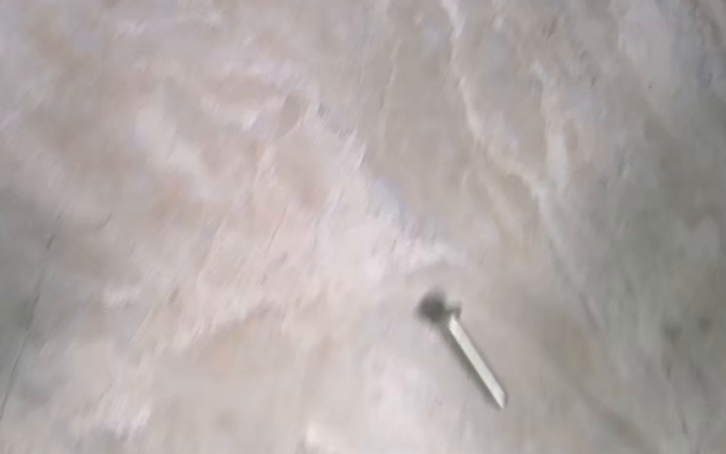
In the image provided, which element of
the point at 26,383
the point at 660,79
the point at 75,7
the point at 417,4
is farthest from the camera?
the point at 660,79

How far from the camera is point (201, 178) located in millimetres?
199

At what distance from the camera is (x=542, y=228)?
0.772ft

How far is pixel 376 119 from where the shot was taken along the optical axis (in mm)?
222

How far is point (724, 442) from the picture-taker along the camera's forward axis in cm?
24.5

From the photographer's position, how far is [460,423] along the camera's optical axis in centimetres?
21.7

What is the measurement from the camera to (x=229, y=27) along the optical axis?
210 mm

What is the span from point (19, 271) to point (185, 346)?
6.7cm

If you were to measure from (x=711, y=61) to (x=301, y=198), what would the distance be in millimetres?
169

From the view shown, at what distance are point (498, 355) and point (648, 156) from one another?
9.4 cm

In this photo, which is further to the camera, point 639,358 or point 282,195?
point 639,358

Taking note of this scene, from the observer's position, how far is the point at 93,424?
6.96 inches

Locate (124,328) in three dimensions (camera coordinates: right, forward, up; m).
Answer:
(-0.086, 0.184, -0.035)

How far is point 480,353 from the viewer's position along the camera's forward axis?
22.2cm

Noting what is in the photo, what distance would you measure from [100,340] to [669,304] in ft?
0.698

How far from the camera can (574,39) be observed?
24.9 cm

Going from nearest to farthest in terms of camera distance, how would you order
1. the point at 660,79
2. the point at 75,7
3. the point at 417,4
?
the point at 75,7
the point at 417,4
the point at 660,79

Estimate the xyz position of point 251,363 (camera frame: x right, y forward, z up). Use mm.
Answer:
(-41, 197, -47)

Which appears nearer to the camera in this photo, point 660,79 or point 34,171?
point 34,171

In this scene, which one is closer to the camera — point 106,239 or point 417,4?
point 106,239

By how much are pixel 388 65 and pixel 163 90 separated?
0.291ft

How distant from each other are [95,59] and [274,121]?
0.074m

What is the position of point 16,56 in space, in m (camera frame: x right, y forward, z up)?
(-0.132, 0.184, 0.063)
